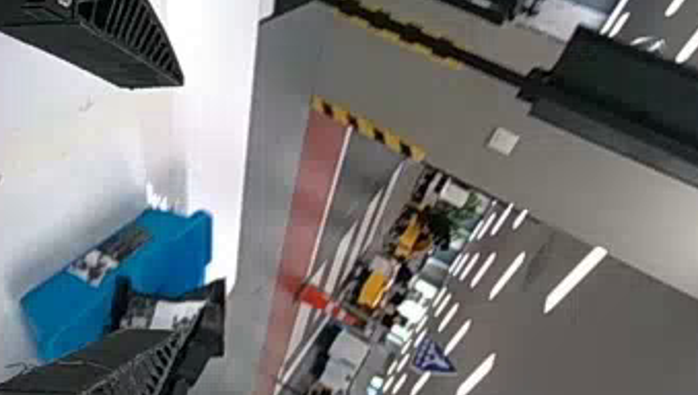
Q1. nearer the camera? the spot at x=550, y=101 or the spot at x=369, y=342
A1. spot at x=550, y=101

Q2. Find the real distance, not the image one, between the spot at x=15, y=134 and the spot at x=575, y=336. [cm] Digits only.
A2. 467

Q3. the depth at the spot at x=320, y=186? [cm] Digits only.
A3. 396

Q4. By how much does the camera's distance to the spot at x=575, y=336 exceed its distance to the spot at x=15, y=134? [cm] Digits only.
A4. 378

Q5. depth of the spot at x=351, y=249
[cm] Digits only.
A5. 663

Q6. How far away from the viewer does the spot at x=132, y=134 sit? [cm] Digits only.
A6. 48

